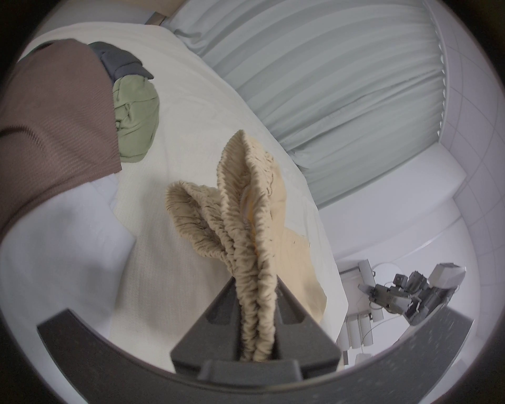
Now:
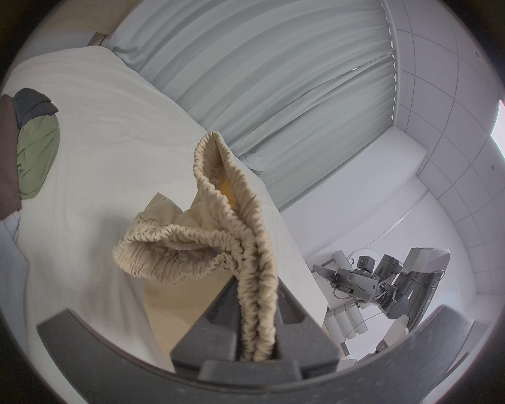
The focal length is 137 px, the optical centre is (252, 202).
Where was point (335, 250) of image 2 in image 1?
[362, 258]
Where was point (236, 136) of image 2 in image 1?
[287, 131]
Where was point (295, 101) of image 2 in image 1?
[350, 103]
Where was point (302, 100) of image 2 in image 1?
[356, 104]
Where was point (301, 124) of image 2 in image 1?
[352, 127]
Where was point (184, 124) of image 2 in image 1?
[247, 114]
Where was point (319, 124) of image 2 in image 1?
[369, 129]
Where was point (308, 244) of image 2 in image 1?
[337, 247]
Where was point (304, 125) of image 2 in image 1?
[354, 128]
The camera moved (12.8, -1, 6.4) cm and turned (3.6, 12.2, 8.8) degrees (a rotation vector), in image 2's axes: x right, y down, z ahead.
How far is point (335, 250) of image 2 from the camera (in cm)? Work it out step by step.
Match in image 1: (362, 258)
Lens distortion: too large to triangulate
Estimated depth ≈ 196.3 cm
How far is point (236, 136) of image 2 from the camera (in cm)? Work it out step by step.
Match in image 1: (287, 131)
Lens distortion: too large to triangulate
Estimated depth ≈ 118.8 cm
